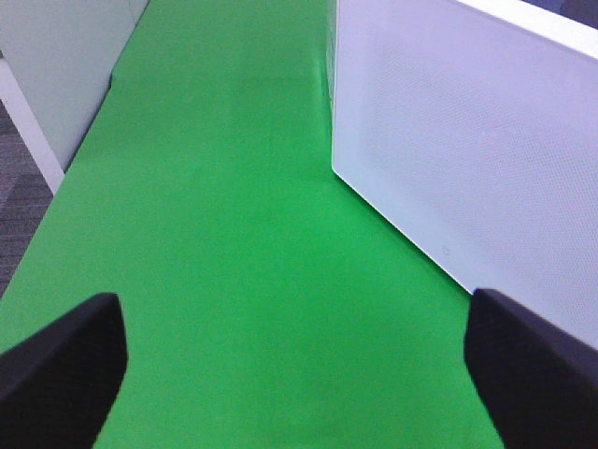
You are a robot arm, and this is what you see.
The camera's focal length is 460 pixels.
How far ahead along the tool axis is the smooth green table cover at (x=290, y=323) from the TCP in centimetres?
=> roughly 26.3 centimetres
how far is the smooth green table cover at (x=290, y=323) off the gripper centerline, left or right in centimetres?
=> 0.3 centimetres left
